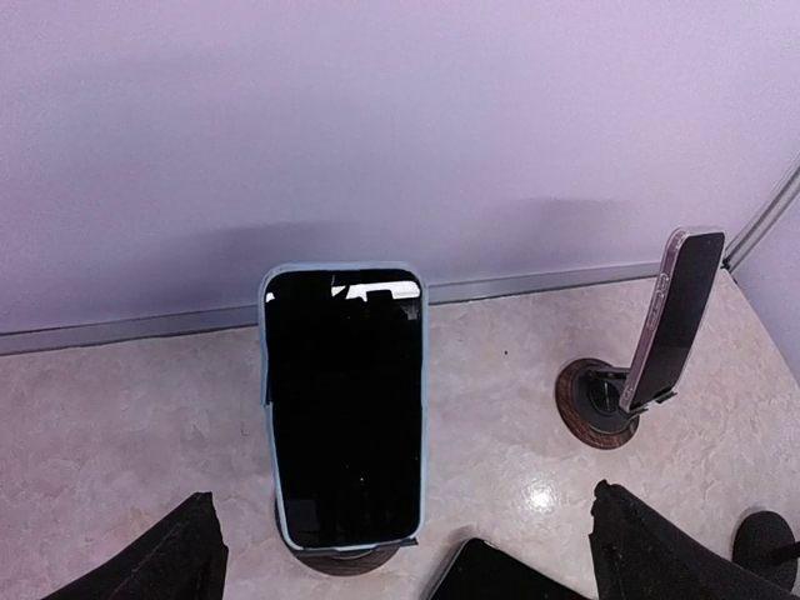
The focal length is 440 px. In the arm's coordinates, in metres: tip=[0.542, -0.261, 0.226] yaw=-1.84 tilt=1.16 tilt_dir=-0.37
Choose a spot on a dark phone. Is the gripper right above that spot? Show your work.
Dark phone: pixel (481, 574)
Spot straight below the gripper: (337, 578)
Offset right in the image: about 0.098 m
Offset up in the image: about 0.002 m
Image right, in the arm's axes = (cos(yaw), sin(yaw)) = (cos(-1.84), sin(-1.84)) = (-0.266, -0.964)
Image up, in the arm's axes = (-sin(yaw), cos(yaw)) = (0.964, -0.266)
Move = offset right * image right + offset up * image up = 0.098 * (-0.266, -0.964) + 0.002 * (0.964, -0.266) = (-0.024, -0.095) m
Target = tip + move = (0.542, -0.261) + (-0.024, -0.095) = (0.518, -0.356) m
Distance to move = sqrt((-0.024)^2 + (-0.095)^2) = 0.098 m
Lined up (within 0.02 m)? 0.098 >= 0.02, so no
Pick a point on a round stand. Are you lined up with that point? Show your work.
Round stand: pixel (588, 403)
Spot straight below the gripper: (337, 578)
Offset right in the image: about 0.214 m
Offset up in the image: about 0.143 m
Image right, in the arm's axes = (cos(yaw), sin(yaw)) = (cos(-1.84), sin(-1.84)) = (-0.266, -0.964)
Image up, in the arm's axes = (-sin(yaw), cos(yaw)) = (0.964, -0.266)
Move = offset right * image right + offset up * image up = 0.214 * (-0.266, -0.964) + 0.143 * (0.964, -0.266) = (0.081, -0.244) m
Target = tip + move = (0.542, -0.261) + (0.081, -0.244) = (0.623, -0.505) m
Distance to move = sqrt(0.081^2 + (-0.244)^2) = 0.257 m
Lined up (within 0.02 m)? 0.257 >= 0.02, so no
